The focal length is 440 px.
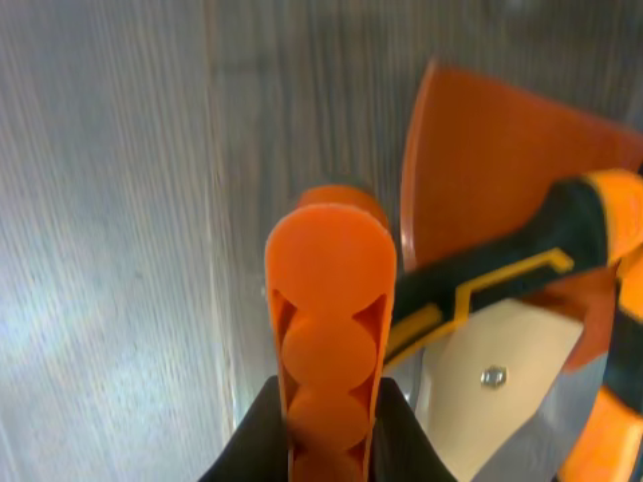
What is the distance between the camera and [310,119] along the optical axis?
0.411ft

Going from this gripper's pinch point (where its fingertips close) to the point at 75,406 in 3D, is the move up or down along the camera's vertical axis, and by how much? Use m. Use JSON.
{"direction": "down", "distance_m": 0.028}

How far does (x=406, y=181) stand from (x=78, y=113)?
9.8 cm

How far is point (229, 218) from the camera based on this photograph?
136 mm

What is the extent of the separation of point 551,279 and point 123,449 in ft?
0.542

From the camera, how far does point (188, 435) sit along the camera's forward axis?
0.166 m

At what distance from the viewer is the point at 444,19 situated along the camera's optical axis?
115 mm

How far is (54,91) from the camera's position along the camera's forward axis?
4.95 inches

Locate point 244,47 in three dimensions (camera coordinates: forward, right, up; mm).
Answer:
(119, -21, 53)

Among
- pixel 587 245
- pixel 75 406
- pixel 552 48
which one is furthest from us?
pixel 75 406

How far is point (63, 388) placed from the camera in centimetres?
16.1

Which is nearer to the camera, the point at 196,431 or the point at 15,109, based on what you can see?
the point at 15,109

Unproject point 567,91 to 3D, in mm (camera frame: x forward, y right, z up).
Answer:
(119, 69, 42)

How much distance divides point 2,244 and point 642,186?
18.1 centimetres

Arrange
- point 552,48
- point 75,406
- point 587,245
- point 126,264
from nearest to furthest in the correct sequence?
point 587,245, point 552,48, point 126,264, point 75,406

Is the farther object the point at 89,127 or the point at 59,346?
the point at 59,346

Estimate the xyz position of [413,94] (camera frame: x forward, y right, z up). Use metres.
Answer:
(0.122, 0.026, 0.041)

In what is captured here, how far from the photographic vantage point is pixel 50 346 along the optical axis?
15.5 cm

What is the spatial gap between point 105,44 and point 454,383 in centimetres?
13.7

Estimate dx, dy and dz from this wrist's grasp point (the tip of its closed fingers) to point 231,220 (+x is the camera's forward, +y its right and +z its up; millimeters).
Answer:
(42, -29, 41)

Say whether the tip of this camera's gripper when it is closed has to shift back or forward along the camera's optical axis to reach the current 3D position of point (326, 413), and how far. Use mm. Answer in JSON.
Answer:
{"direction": "back", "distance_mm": 26}

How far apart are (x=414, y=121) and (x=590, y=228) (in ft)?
0.174

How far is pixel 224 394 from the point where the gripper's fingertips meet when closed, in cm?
7.6

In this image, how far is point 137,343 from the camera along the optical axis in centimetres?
15.3

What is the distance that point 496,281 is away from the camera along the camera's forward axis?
0.093 metres

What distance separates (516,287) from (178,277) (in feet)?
0.336

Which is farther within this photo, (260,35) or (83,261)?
(83,261)
